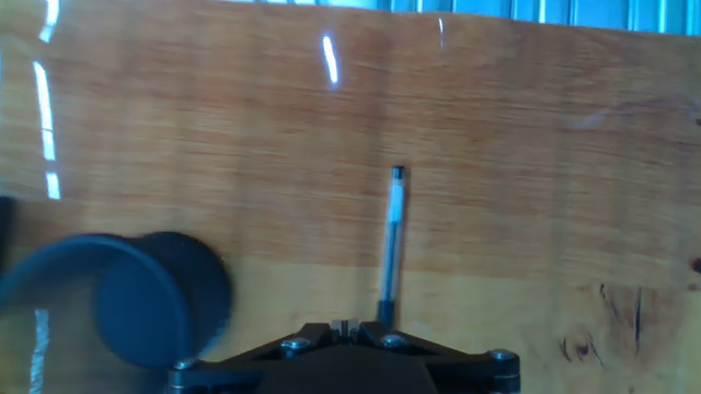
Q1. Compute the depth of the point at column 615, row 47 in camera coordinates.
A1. 30.8 cm

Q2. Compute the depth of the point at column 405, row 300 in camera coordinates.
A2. 29.8 cm

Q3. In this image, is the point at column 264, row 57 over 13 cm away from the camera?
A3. yes

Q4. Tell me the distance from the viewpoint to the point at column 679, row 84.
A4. 30.8 cm

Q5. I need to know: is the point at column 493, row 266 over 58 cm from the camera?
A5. no

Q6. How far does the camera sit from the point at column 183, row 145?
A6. 30.0 cm

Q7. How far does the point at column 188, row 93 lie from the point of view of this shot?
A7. 30.2 cm

